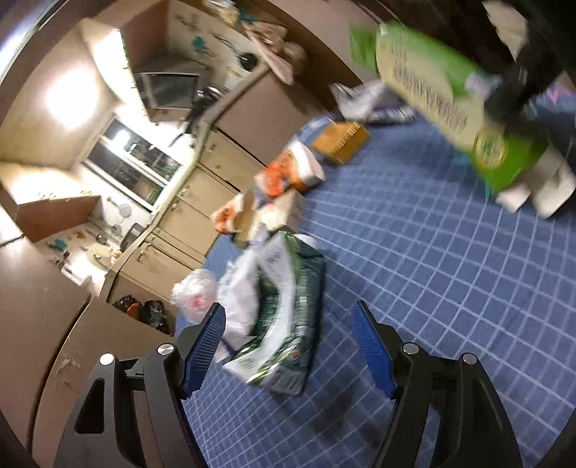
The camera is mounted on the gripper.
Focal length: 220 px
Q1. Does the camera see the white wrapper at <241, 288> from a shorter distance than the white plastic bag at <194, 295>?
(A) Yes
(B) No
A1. A

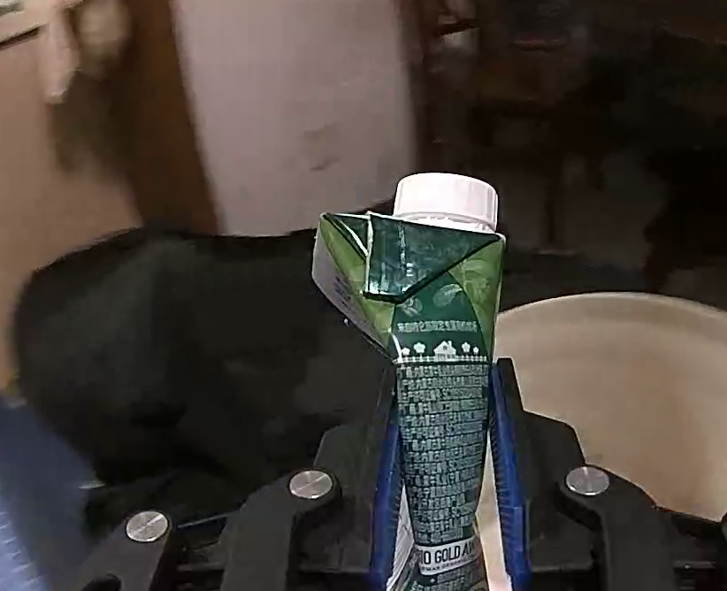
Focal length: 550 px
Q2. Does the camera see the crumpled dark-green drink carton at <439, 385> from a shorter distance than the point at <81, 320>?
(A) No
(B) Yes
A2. B

